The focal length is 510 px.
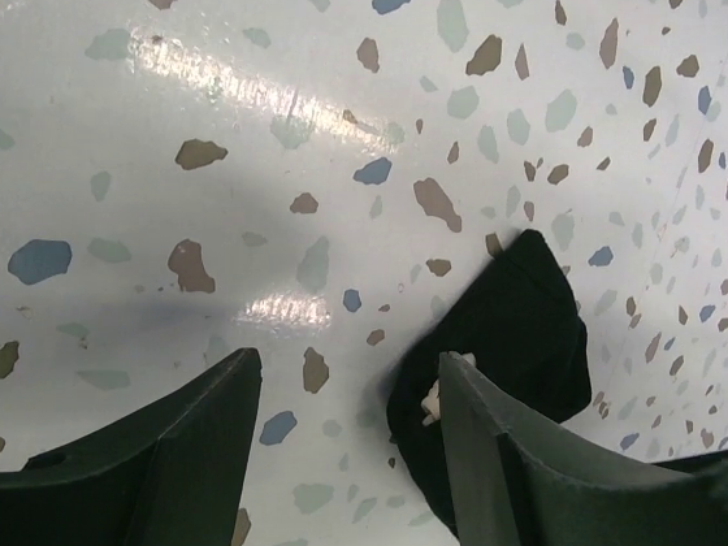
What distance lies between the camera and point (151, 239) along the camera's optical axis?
0.155m

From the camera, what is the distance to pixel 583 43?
22.0 cm

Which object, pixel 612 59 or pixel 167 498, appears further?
pixel 612 59

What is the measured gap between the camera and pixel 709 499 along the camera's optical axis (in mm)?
36

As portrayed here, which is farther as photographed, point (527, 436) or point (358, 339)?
point (358, 339)

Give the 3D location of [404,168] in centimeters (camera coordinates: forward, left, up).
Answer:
(19.2, -1.6, 4.0)

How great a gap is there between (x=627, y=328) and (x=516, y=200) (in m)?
0.129

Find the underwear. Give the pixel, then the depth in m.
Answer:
[524, 339], 0.242 m

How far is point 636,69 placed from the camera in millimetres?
241

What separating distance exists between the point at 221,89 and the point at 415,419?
147mm

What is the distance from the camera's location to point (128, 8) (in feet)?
0.451

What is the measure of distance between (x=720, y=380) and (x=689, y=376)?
51 mm

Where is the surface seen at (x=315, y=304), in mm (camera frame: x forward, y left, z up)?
(189, 18, -12)

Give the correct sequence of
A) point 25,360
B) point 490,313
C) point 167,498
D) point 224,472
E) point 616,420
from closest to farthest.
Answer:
1. point 167,498
2. point 224,472
3. point 25,360
4. point 490,313
5. point 616,420

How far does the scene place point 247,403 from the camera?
13.1 cm

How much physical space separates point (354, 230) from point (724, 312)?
309mm

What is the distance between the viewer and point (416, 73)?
0.604 ft

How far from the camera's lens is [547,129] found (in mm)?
223
